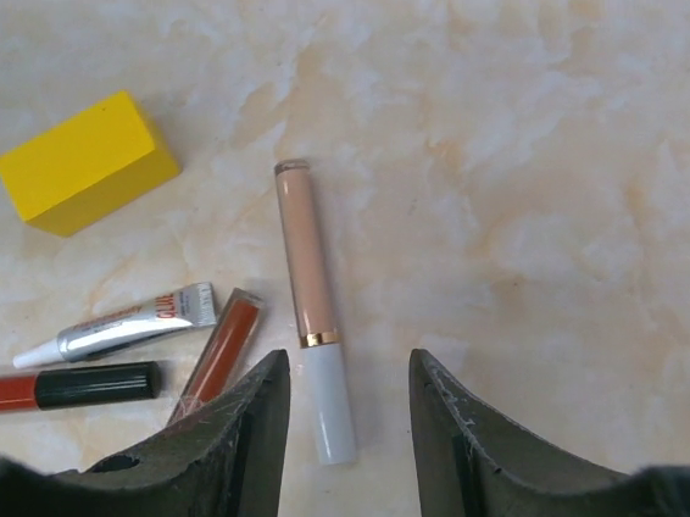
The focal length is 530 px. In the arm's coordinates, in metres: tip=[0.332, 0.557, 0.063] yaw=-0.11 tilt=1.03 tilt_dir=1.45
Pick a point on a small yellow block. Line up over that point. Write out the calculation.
Small yellow block: pixel (95, 161)
Where the gripper would land: (348, 365)
Gap right in the image ≈ -0.084 m
Gap up in the image ≈ 0.065 m
Image right, in the arm's axes = (cos(yaw), sin(yaw)) = (cos(-0.11), sin(-0.11)) = (0.994, -0.110)
Image up, in the arm's axes = (-sin(yaw), cos(yaw)) = (0.110, 0.994)
Move = gap right · image right + gap up · image up = -0.084 · (0.994, -0.110) + 0.065 · (0.110, 0.994) = (-0.076, 0.074) m
New position = tip + move = (0.332, 0.557) + (-0.076, 0.074) = (0.256, 0.631) m
Length of the move = √((-0.076)² + 0.074²) = 0.106 m
Lined up before the move (within 0.02 m)? 0.106 ≥ 0.02, so no
